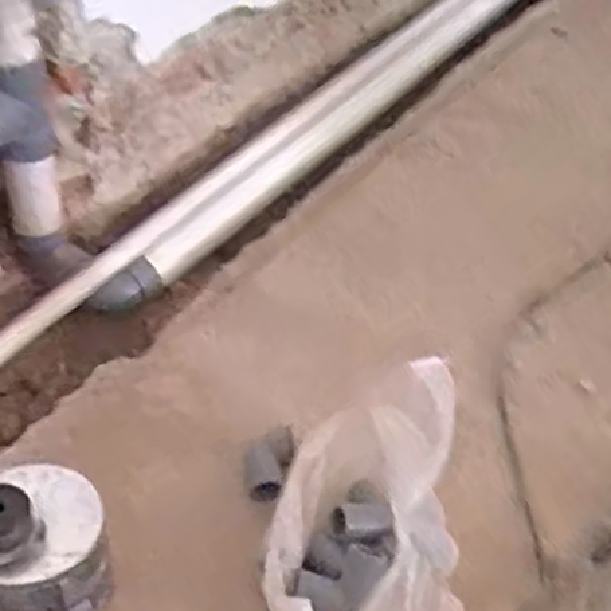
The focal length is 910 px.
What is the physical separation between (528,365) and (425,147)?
14.85 inches

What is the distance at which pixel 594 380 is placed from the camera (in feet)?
2.906

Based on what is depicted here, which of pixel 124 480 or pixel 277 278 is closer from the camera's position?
pixel 124 480

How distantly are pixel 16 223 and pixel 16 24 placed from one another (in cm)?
20.4

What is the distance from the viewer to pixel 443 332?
92.8 cm

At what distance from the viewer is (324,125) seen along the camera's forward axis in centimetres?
121.8

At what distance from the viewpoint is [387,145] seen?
3.824 ft

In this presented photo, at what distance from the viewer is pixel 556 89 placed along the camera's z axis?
1.264 meters

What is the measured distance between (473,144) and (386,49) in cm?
28.0

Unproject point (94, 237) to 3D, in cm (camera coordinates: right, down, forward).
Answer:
(-25.0, -8.1, 112.2)

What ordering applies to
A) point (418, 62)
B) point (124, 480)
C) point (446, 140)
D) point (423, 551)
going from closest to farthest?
point (423, 551), point (124, 480), point (446, 140), point (418, 62)

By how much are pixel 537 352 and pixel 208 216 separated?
0.412 m

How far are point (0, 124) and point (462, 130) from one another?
588mm

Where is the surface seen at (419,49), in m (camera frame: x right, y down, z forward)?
(0.175, -0.388, 1.394)

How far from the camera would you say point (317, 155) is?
1.198 meters

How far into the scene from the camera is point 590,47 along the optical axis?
1.388 metres

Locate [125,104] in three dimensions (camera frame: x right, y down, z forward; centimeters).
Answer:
(-19.4, -21.8, 102.7)

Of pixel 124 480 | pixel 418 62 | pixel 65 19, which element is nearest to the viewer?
pixel 124 480

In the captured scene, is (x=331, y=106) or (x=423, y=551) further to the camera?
(x=331, y=106)

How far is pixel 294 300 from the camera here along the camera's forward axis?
0.944 metres

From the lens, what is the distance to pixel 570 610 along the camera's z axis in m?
0.318

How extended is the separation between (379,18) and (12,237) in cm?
71.6

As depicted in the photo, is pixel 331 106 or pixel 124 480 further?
pixel 331 106
